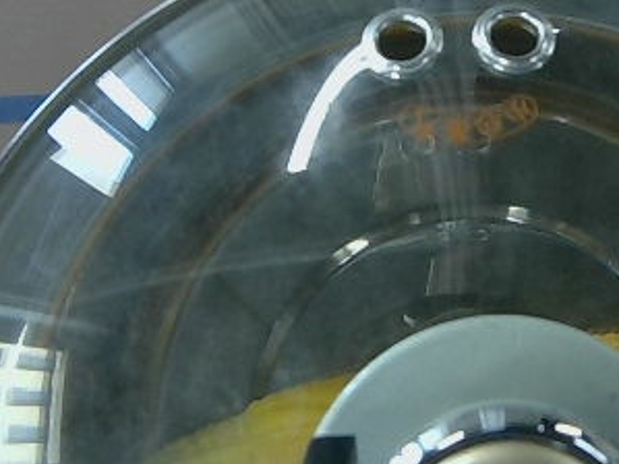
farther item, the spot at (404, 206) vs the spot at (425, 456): The spot at (404, 206).
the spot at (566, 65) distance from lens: 0.206 m.
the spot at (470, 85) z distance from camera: 0.211 m.
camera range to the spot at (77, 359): 0.215 m.
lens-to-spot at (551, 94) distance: 0.210 m.
